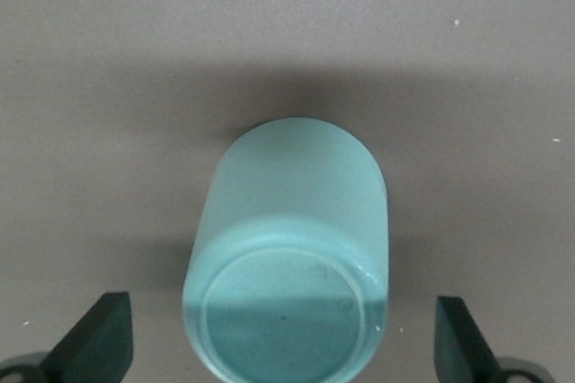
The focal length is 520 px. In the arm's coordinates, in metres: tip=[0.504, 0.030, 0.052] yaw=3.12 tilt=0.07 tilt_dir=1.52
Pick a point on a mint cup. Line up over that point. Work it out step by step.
Mint cup: pixel (288, 266)
Spot straight below the gripper: (288, 308)
Error right in the picture ≈ 0.002 m
Error up in the picture ≈ 0.027 m
Picture right, in the arm's axes = (cos(yaw), sin(yaw)) = (cos(3.12), sin(3.12)) = (-1.000, 0.022)
Picture up, in the arm's axes = (-sin(yaw), cos(yaw)) = (-0.022, -1.000)
Move = error right × picture right + error up × picture up = 0.002 × (-1.000, 0.022) + 0.027 × (-0.022, -1.000) = (-0.003, -0.027) m
New position = tip + move = (0.504, 0.030) + (-0.003, -0.027) = (0.501, 0.003) m
Distance to move = √((-0.003)² + (-0.027)²) = 0.027 m
Lined up before moving (within 0.02 m)? 0.027 ≥ 0.02, so no
